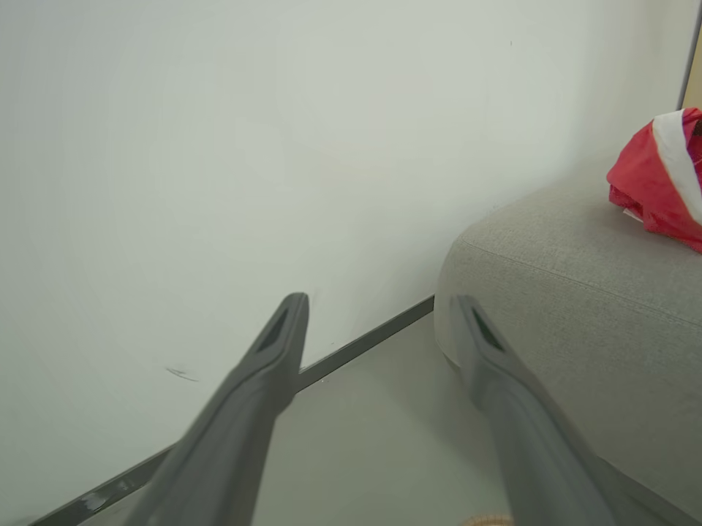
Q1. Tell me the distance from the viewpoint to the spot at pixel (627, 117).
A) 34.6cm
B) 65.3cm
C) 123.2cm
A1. C)

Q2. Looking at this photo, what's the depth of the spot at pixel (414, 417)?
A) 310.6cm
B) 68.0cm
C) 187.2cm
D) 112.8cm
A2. B)

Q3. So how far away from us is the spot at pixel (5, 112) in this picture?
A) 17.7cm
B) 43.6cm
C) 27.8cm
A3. B)

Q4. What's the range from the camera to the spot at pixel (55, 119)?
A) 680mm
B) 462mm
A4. B)

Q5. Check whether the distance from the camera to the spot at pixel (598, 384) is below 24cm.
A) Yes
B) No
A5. B)

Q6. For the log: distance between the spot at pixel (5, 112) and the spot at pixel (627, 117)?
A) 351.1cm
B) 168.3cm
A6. B)

